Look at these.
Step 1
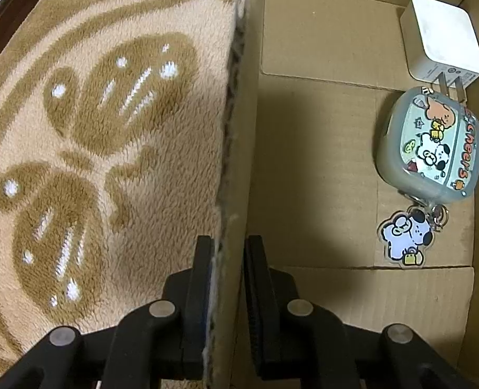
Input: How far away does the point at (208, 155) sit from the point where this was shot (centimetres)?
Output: around 17.5 cm
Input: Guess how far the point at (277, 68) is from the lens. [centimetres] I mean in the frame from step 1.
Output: around 16.8 cm
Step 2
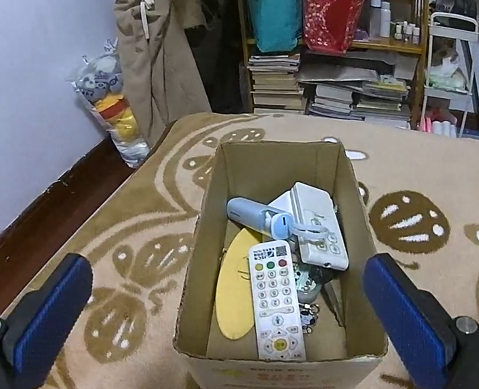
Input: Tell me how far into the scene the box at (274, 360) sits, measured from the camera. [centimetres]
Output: around 18.4 cm
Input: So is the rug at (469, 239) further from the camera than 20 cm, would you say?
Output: yep
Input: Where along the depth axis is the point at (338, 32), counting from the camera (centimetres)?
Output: around 93.9 cm
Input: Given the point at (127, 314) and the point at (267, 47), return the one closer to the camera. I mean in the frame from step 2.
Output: the point at (127, 314)
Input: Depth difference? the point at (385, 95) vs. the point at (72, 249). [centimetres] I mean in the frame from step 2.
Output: around 70.7 cm
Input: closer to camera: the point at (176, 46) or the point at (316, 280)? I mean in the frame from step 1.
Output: the point at (316, 280)
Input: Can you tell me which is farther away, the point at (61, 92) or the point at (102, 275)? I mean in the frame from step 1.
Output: the point at (61, 92)
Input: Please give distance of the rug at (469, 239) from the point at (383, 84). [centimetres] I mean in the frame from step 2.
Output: around 92.3 cm
